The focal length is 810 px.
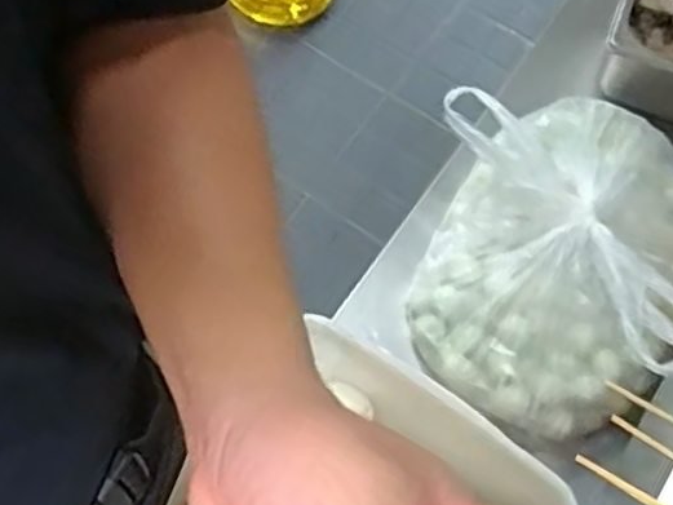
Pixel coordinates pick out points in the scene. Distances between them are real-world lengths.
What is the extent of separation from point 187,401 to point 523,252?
0.413m

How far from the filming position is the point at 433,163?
63.47 inches

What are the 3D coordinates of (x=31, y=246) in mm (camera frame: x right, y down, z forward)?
(-124, -3, 320)

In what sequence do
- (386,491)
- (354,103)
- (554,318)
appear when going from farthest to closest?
(354,103) → (554,318) → (386,491)

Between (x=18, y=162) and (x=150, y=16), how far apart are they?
0.082 meters

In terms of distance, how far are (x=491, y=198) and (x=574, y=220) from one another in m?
0.067

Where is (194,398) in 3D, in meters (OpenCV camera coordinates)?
(-0.048, 0.049, 0.271)

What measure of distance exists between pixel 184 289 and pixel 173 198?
3.7 cm

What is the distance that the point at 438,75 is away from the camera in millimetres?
1653

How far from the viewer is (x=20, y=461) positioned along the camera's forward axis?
321 millimetres

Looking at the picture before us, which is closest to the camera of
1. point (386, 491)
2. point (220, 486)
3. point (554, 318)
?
point (386, 491)

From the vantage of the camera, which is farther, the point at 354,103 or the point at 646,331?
the point at 354,103

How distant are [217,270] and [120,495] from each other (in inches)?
5.87

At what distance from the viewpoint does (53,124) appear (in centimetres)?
33.3

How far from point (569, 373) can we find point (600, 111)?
22.6 centimetres

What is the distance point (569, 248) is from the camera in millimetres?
619

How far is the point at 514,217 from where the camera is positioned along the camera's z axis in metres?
0.644

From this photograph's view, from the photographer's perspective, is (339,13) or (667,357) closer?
(667,357)

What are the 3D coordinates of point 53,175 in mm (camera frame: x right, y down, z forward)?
(-119, -33, 332)

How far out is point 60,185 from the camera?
0.333 m

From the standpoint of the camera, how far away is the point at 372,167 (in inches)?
64.86

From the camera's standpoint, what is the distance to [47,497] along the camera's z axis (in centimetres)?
33.8
